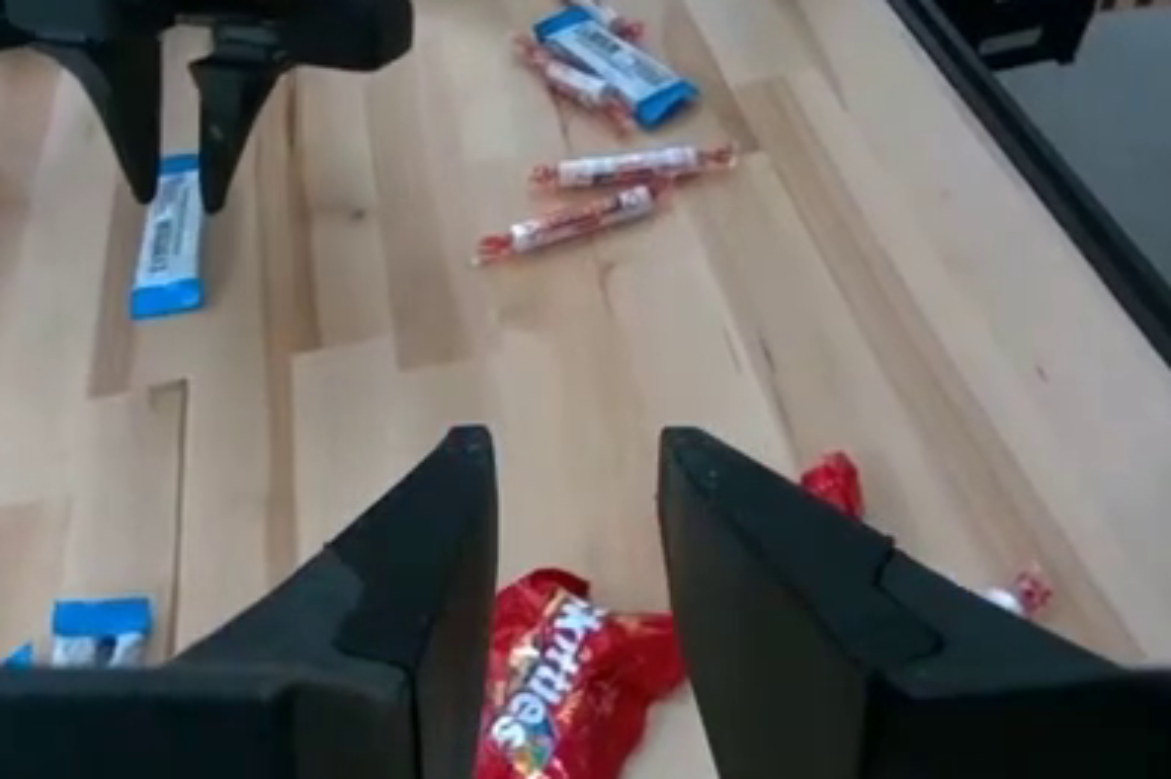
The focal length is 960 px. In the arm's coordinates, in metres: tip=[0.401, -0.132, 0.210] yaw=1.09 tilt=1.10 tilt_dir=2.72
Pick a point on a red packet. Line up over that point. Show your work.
Red packet: pixel (555, 682)
Going straight down, the gripper lands: below the picture
Error right in the picture ≈ -0.013 m
Error up in the picture ≈ 0.049 m
Picture right, in the arm's axes = (cos(yaw), sin(yaw)) = (cos(1.09), sin(1.09)) = (0.462, 0.887)
Picture up, in the arm's axes = (-sin(yaw), cos(yaw)) = (-0.887, 0.462)
Move = error right · picture right + error up · picture up = -0.013 · (0.462, 0.887) + 0.049 · (-0.887, 0.462) = (-0.049, 0.011) m
New position = tip + move = (0.401, -0.132) + (-0.049, 0.011) = (0.352, -0.121) m
Distance to move = √((-0.049)² + 0.011²) = 0.050 m
Lined up before the move (within 0.02 m)? 0.050 ≥ 0.02, so no
